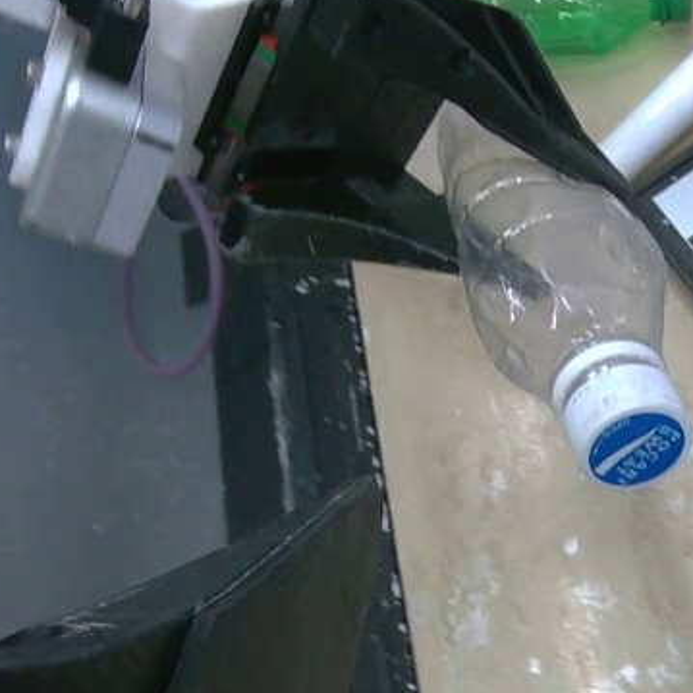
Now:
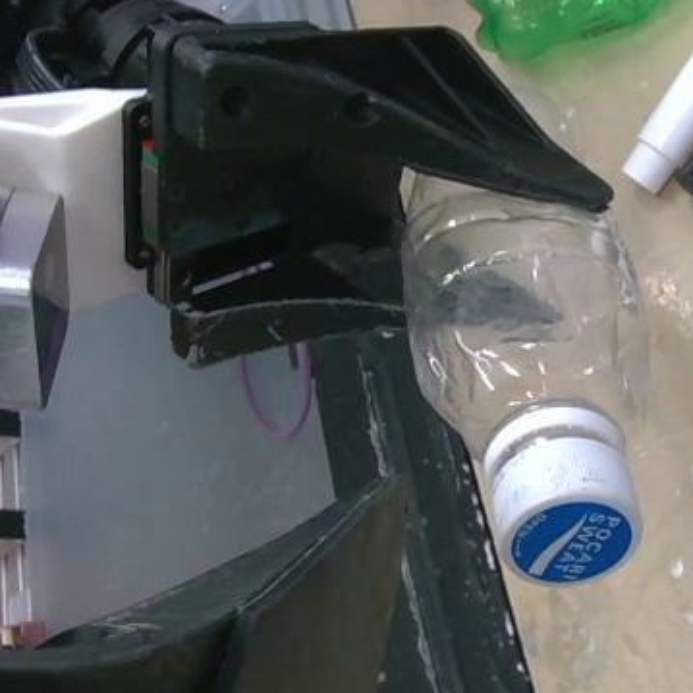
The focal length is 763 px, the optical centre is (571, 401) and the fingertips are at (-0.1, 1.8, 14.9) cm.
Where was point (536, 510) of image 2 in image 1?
[624, 414]
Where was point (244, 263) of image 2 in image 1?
[291, 173]
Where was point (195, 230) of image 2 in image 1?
[277, 130]
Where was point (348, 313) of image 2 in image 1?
[379, 242]
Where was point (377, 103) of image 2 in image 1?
[474, 60]
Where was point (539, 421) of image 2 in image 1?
[611, 350]
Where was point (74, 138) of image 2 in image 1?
[206, 14]
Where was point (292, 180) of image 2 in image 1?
[360, 109]
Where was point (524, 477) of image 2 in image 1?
[612, 388]
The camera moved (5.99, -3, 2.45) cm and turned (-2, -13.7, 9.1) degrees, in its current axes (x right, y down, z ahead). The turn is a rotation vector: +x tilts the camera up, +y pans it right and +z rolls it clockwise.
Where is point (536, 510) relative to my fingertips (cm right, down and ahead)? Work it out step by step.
Match in image 1: (624, 414)
Lens distortion: small
Without the rotation = (624, 414) rotated by (2, 13.7, -9.1) degrees = (813, 363)
Disparity in x = 813 - 536 = 277 px
Pixels from centre = 813 - 571 = 242 px
Depth = (focal length · move right - pixels from centre · move ahead) / disparity = (763 · 5.99 - 242 · 2.45) / 277 = (4570.37 - 592.9) / 277 = 3977.47 / 277 = 14.4 cm
Right of the camera = (x - centre x) · depth / focal length = (536 - 571) · 14.4 / 763 = -0.7 cm
Down from the camera = (y - centre y) · depth / focal length = (510 - 401) · 14.4 / 763 = 2.1 cm
From the fingertips = (right, down, depth) - fingertips = (-0.7, 2.1, 14.4) - (-0.1, 1.8, 14.9) = (-0.6, 0.3, -0.5) cm
Between the fingers? yes
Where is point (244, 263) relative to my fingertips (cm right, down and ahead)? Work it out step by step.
Match in image 1: (291, 173)
Lens distortion: small
Without the rotation = (291, 173) rotated by (2, 13.7, -9.1) degrees = (450, 189)
Disparity in x = 450 - 244 = 206 px
Pixels from centre = 450 - 571 = -121 px
Depth = (focal length · move right - pixels from centre · move ahead) / disparity = (763 · 5.99 - (-121) · 2.45) / 206 = (4570.37 - (-296.45)) / 206 = 4866.82 / 206 = 23.6 cm
Right of the camera = (x - centre x) · depth / focal length = (244 - 571) · 23.6 / 763 = -10.1 cm
Down from the camera = (y - centre y) · depth / focal length = (263 - 401) · 23.6 / 763 = -4.3 cm
From the fingertips = (right, down, depth) - fingertips = (-10.1, -4.3, 23.6) - (-0.1, 1.8, 14.9) = (-10.0, -6.1, 8.7) cm
Between the fingers? no
